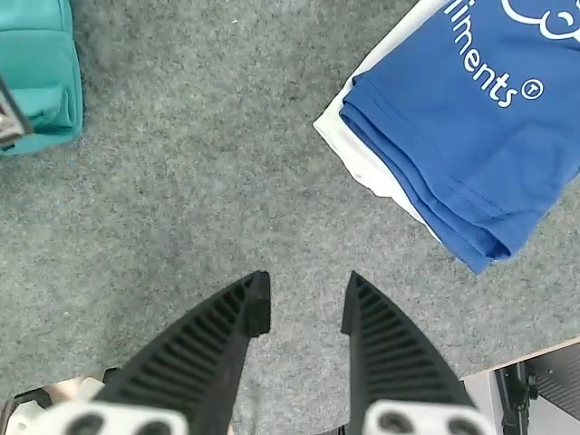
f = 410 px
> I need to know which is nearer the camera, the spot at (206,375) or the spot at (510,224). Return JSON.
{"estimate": "spot at (206,375)"}
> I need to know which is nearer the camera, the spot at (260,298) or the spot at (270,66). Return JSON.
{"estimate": "spot at (260,298)"}
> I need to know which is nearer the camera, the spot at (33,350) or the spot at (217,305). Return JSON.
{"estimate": "spot at (217,305)"}
